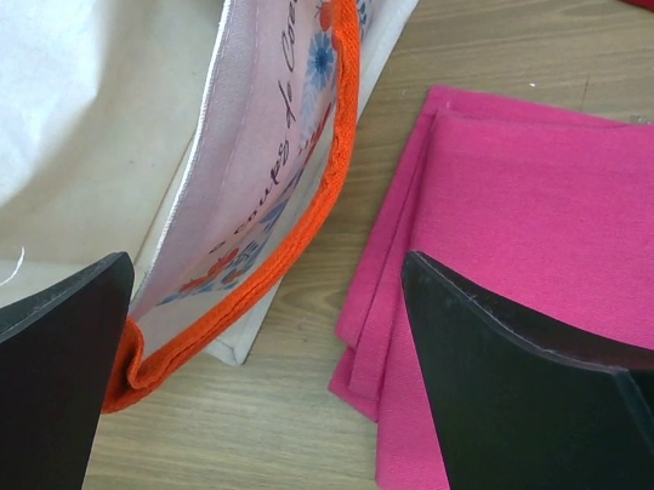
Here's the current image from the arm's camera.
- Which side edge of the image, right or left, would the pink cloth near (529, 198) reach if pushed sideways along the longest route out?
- left
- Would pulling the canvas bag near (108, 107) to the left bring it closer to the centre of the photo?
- no
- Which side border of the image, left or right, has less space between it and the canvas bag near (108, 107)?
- left
